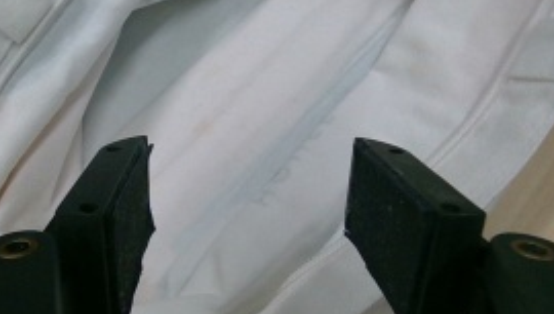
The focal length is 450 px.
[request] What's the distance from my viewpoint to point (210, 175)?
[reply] About 20.9 centimeters.
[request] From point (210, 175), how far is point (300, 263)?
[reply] About 7.1 centimeters.
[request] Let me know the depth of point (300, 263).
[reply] About 15.9 centimeters.
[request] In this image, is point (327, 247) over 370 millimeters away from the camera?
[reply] No.
